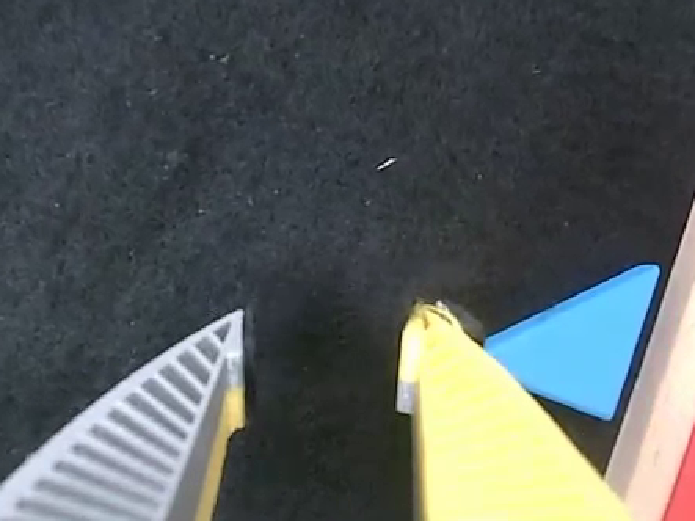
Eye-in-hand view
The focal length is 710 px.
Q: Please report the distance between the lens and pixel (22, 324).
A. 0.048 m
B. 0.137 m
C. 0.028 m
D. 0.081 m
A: B
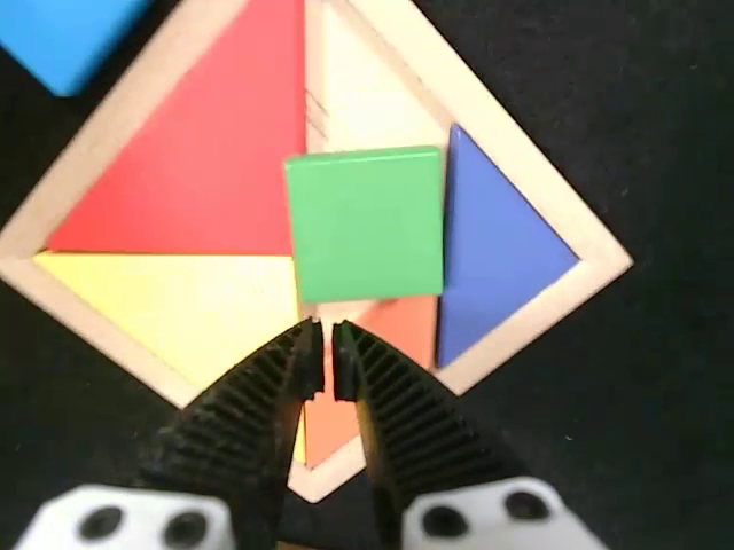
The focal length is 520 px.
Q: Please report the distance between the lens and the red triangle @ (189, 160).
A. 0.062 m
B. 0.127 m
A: B
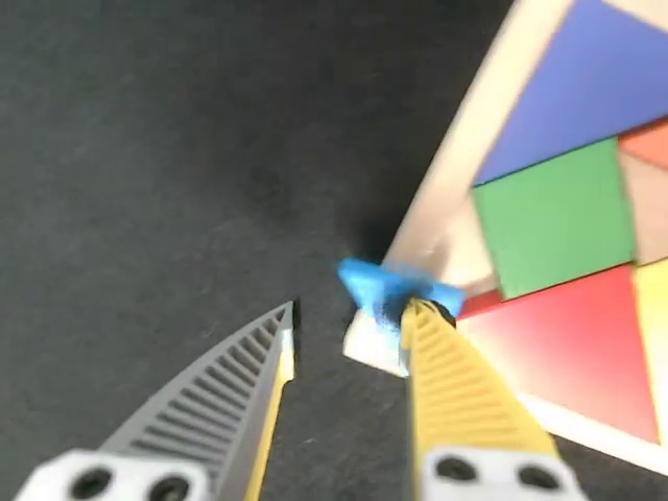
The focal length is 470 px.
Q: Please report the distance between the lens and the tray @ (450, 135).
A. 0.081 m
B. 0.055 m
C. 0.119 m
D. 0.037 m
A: C
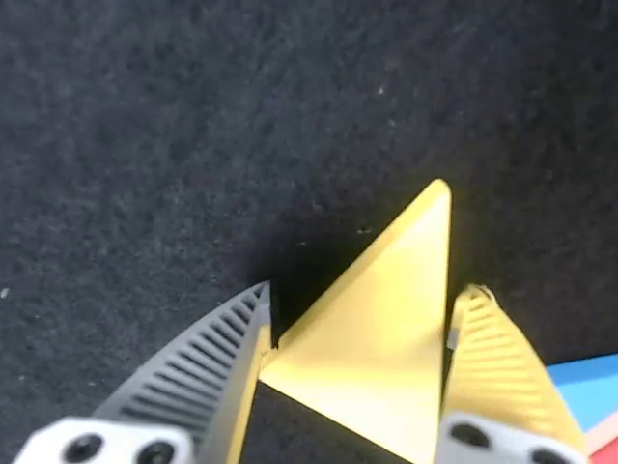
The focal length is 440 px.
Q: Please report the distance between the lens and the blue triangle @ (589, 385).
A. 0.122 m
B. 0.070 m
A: A
